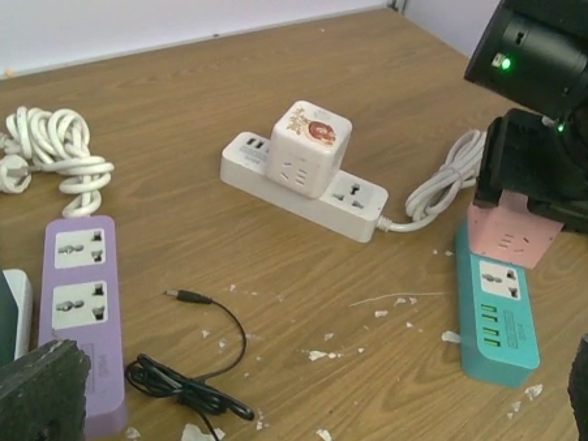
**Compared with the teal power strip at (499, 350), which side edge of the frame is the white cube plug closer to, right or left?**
left

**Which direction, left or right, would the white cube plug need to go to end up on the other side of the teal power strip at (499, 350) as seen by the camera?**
right

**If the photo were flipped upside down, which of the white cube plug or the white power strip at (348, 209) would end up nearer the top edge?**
the white power strip

